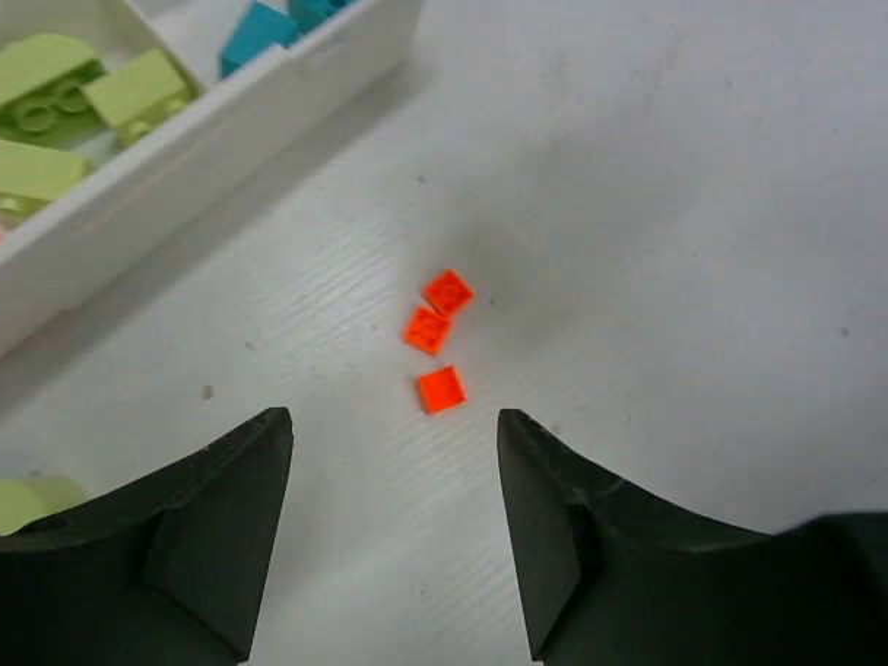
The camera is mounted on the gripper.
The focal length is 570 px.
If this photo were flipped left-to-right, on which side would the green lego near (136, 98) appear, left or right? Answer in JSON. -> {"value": "right"}
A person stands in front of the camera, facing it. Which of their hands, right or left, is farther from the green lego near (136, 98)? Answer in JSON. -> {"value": "left"}
